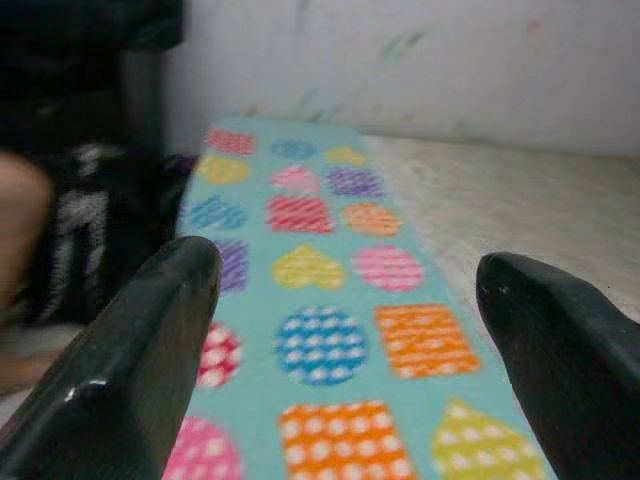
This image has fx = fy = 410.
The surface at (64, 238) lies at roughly 959 millimeters from the camera.
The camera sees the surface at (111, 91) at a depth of 889 millimeters.
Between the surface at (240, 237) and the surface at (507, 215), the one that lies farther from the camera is the surface at (507, 215).
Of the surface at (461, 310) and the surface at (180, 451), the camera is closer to the surface at (180, 451).
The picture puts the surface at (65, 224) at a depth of 958 millimeters.
